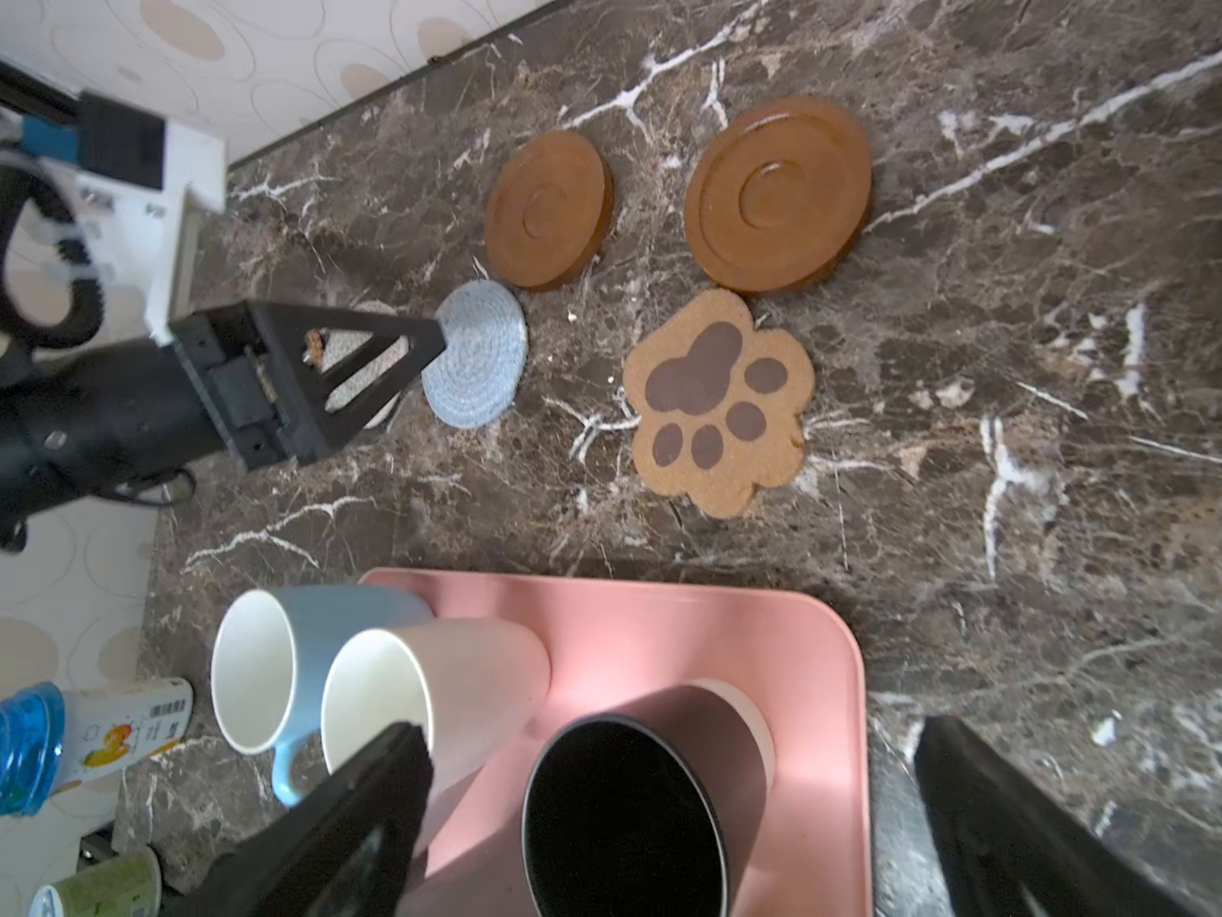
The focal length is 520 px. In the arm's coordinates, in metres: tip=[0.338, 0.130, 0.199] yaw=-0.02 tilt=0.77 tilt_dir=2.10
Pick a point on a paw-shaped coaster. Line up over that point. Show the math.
Paw-shaped coaster: pixel (717, 380)
Going straight down, the gripper lands at: (832, 623)
Offset right in the image ≈ -0.059 m
Offset up in the image ≈ 0.125 m
Image right, in the arm's axes = (cos(yaw), sin(yaw)) = (cos(-0.02), sin(-0.02)) = (1.000, -0.020)
Image up, in the arm's axes = (-sin(yaw), cos(yaw)) = (0.020, 1.000)
Move = offset right · image right + offset up · image up = -0.059 · (1.000, -0.020) + 0.125 · (0.020, 1.000) = (-0.056, 0.126) m
Goal = tip + move = (0.338, 0.130) + (-0.056, 0.126) = (0.282, 0.256) m
Length of the move = √((-0.056)² + 0.126²) = 0.138 m
Lined up before the move (within 0.02 m)? 0.138 ≥ 0.02, so no
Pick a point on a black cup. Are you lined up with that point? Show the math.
Black cup: pixel (646, 791)
Going straight down, the gripper lands at: (832, 623)
Offset right in the image ≈ -0.095 m
Offset up in the image ≈ -0.081 m
Image right, in the arm's axes = (cos(yaw), sin(yaw)) = (cos(-0.02), sin(-0.02)) = (1.000, -0.020)
Image up, in the arm's axes = (-sin(yaw), cos(yaw)) = (0.020, 1.000)
Move = offset right · image right + offset up · image up = -0.095 · (1.000, -0.020) + (-0.081) · (0.020, 1.000) = (-0.097, -0.079) m
Goal = tip + move = (0.338, 0.130) + (-0.097, -0.079) = (0.241, 0.051) m
Length of the move = √((-0.097)² + (-0.079)²) = 0.125 m
Lined up (within 0.02 m)? 0.125 ≥ 0.02, so no
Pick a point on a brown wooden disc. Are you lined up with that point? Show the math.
Brown wooden disc: pixel (778, 192)
Going straight down, the gripper lands at: (832, 623)
Offset right in the image ≈ -0.017 m
Offset up in the image ≈ 0.225 m
Image right, in the arm's axes = (cos(yaw), sin(yaw)) = (cos(-0.02), sin(-0.02)) = (1.000, -0.020)
Image up, in the arm's axes = (-sin(yaw), cos(yaw)) = (0.020, 1.000)
Move = offset right · image right + offset up · image up = -0.017 · (1.000, -0.020) + 0.225 · (0.020, 1.000) = (-0.013, 0.225) m
Goal = tip + move = (0.338, 0.130) + (-0.013, 0.225) = (0.325, 0.355) m
Length of the move = √((-0.013)² + 0.225²) = 0.225 m
Lined up (within 0.02 m)? 0.225 ≥ 0.02, so no
